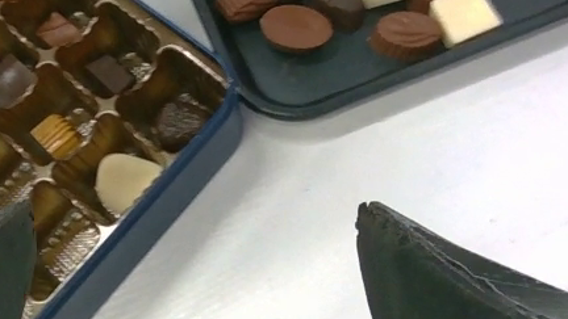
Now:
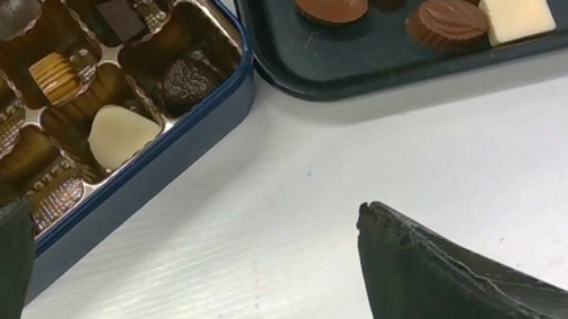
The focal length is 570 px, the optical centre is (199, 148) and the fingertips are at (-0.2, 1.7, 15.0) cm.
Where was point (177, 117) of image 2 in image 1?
[176, 152]
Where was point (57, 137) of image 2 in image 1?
[68, 188]
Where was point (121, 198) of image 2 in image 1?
[134, 238]
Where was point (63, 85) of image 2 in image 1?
[66, 143]
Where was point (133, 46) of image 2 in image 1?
[126, 95]
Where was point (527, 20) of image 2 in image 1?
[476, 20]
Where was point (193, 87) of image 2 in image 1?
[186, 125]
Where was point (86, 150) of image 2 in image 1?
[94, 199]
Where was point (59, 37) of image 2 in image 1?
[54, 100]
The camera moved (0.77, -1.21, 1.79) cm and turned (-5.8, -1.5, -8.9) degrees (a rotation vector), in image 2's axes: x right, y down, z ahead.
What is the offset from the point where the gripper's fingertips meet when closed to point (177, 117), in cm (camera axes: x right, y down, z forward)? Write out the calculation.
Match in image 1: (176, 152)
Lens distortion: small
With the camera's turn undone = (176, 152) rotated by (5.8, 1.5, 8.9) degrees = (195, 92)
Shift in y = 92 − 117 = -25 px
Pixels from centre = 92 − 148 = -56 px
Depth = (focal length × move down − pixels from centre × move ahead) ÷ shift = (570 × (-1.21) − (-56) × 1.79) ÷ (-25) = (-689.7 − (-100.24)) ÷ (-25) = -589.46 ÷ (-25) = 23.6 cm
Right of the camera = (x − centre x) × depth ÷ focal length = (177 − 199) × 23.6 ÷ 570 = -0.9 cm
Down from the camera = (y − centre y) × depth ÷ focal length = (117 − 148) × 23.6 ÷ 570 = -1.3 cm
Offset = (right, down, depth) − fingertips = (-0.9, -1.3, 23.6) − (-0.2, 1.7, 15.0) = (-0.7, -3.0, 8.6) cm
Is that point where the fingertips would close? no
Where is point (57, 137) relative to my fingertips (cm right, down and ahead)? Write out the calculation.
Match in image 1: (68, 188)
Lens distortion: small
With the camera's turn undone = (68, 188) rotated by (5.8, 1.5, 8.9) degrees = (83, 111)
Shift in x = 83 − 57 = 26 px
Pixels from centre = 83 − 199 = -116 px
Depth = (focal length × move right − pixels from centre × move ahead) ÷ shift = (570 × 0.77 − (-116) × 1.79) ÷ 26 = (438.9 − (-207.64)) ÷ 26 = 646.54 ÷ 26 = 24.9 cm
Right of the camera = (x − centre x) × depth ÷ focal length = (57 − 199) × 24.9 ÷ 570 = -6.2 cm
Down from the camera = (y − centre y) × depth ÷ focal length = (137 − 148) × 24.9 ÷ 570 = -0.5 cm
Offset = (right, down, depth) − fingertips = (-6.2, -0.5, 24.9) − (-0.2, 1.7, 15.0) = (-6.0, -2.2, 9.9) cm
Is that point where the fingertips would close? no
